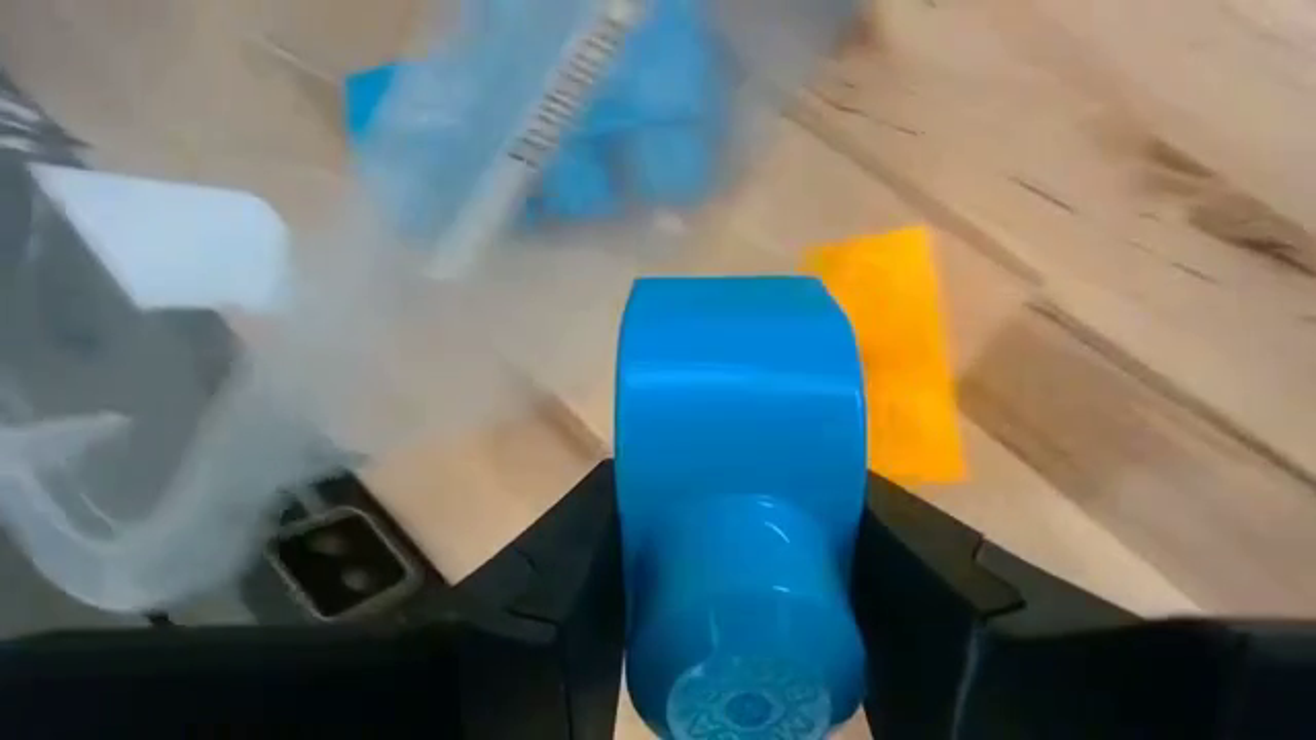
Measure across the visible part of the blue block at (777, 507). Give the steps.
Real size ~ 3.1 cm
Opposite edges: (617, 507), (864, 507)
Apparent size = 864 - 617 = 247 px
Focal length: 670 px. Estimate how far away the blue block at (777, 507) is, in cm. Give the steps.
Distance = focal length * real size / apparent size = 670 * 3.1 / 247 = 8.4 cm
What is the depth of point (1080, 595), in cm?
6.3
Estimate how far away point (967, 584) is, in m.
0.065
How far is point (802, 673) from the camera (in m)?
0.070
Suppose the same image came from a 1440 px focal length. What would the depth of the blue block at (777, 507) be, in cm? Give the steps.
Distance = focal length * real size / apparent size = 1440 * 3.1 / 247 = 18.1 cm
